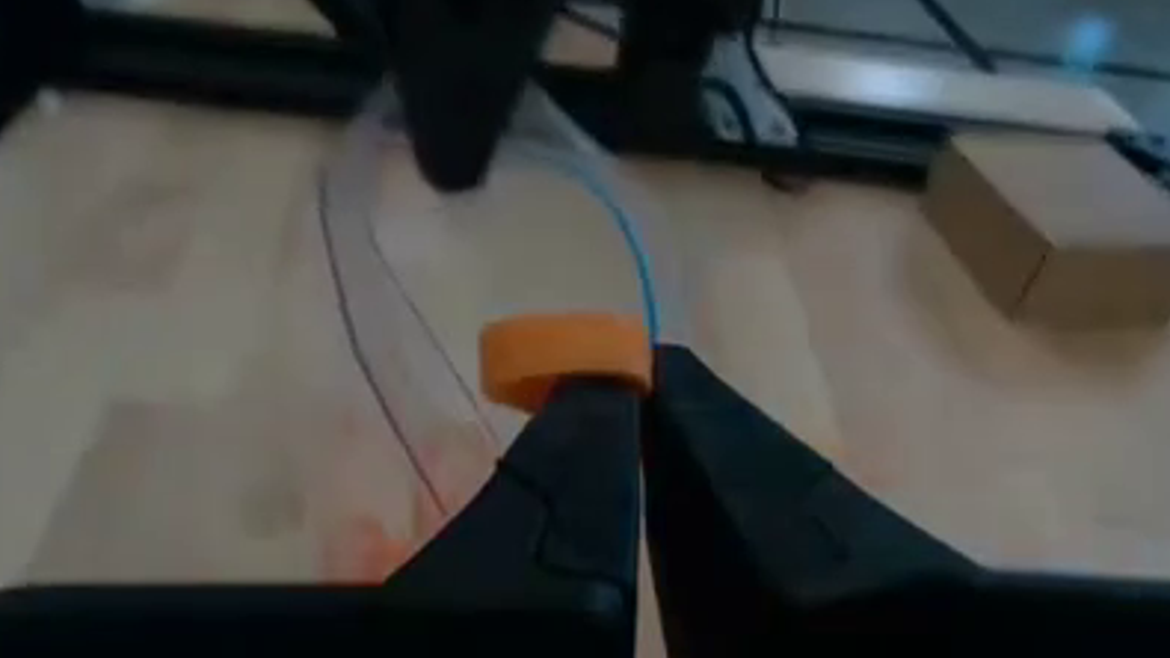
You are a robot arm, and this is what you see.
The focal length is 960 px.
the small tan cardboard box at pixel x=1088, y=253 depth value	0.477 metres.
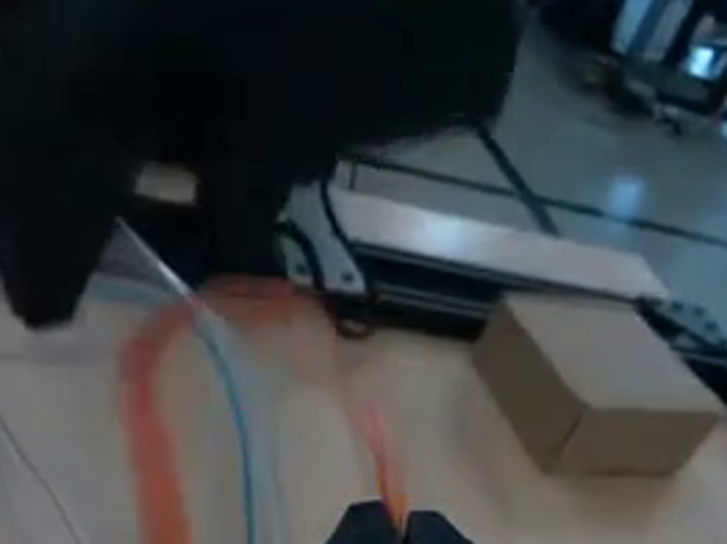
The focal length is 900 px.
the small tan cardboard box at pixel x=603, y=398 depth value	0.495 metres.
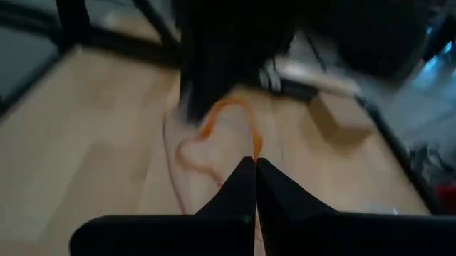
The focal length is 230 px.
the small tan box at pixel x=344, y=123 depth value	0.466 metres.
